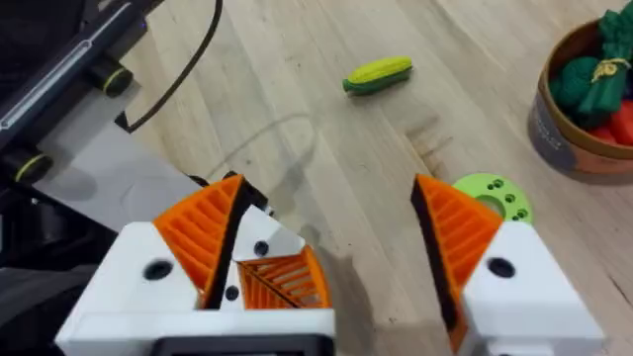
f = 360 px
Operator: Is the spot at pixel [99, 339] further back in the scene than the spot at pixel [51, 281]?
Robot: No.
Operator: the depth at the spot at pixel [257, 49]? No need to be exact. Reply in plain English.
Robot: Around 55 centimeters.
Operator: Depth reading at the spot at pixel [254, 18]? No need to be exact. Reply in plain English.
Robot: Depth: 58 centimeters.
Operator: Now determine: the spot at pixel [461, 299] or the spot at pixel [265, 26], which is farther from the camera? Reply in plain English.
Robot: Farther: the spot at pixel [265, 26]
